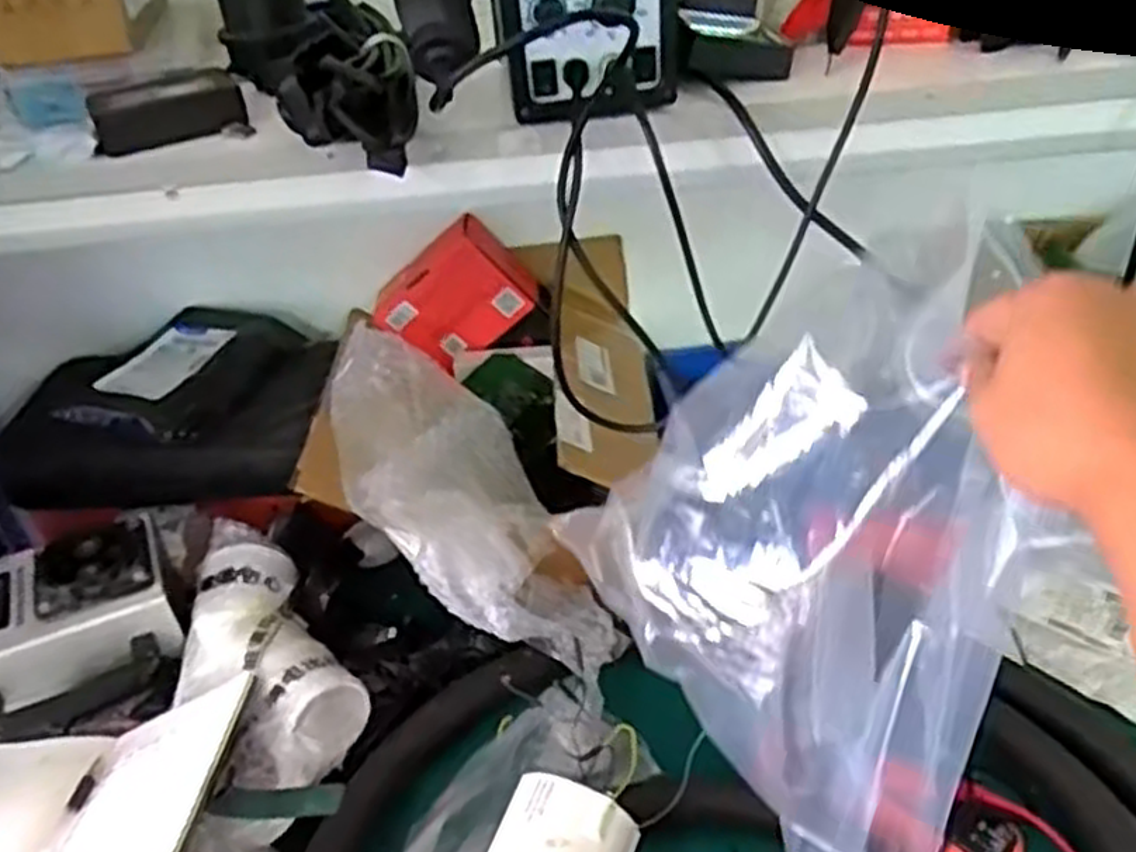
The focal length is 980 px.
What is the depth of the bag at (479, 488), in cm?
78.5
